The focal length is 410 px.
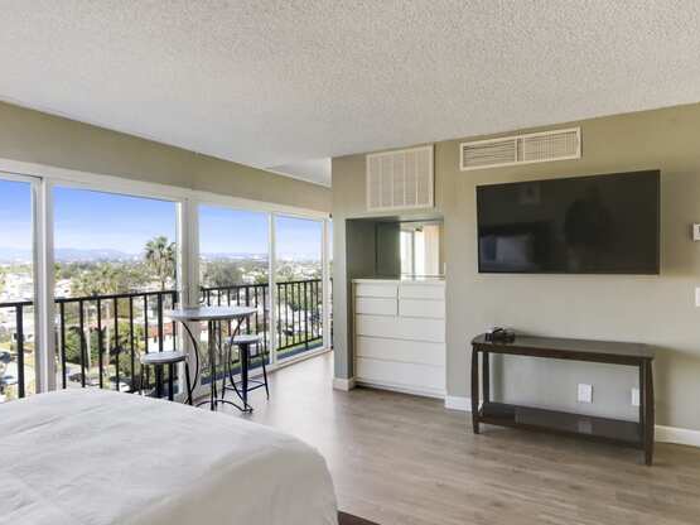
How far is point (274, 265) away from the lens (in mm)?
5152

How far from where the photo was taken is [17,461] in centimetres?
130

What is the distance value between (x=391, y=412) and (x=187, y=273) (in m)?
2.32

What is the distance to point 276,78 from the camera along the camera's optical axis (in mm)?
2385

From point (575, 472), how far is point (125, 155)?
13.3 feet

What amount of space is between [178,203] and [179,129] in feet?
2.96

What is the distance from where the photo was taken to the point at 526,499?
223cm

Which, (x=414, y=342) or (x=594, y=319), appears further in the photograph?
(x=414, y=342)

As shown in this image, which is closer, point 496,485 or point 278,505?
point 278,505

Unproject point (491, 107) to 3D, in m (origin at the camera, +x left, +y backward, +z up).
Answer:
(-0.98, -2.82, 1.07)

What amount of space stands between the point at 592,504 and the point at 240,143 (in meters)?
3.59

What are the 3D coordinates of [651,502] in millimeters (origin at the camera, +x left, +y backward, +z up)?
(-1610, -2157, -1282)

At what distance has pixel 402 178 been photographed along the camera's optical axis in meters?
3.86

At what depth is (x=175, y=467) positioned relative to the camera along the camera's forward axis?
124 centimetres

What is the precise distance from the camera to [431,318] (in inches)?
150

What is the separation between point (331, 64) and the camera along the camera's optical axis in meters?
2.21

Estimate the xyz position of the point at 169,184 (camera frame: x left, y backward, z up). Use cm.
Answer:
(166, -385, 72)

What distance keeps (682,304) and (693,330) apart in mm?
184

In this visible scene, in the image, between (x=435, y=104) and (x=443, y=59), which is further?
(x=435, y=104)

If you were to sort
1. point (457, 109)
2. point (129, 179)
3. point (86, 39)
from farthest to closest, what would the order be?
point (129, 179), point (457, 109), point (86, 39)

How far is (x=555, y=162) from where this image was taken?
319cm

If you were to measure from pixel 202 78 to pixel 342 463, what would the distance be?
251 centimetres

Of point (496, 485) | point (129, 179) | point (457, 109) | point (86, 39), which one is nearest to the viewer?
point (86, 39)
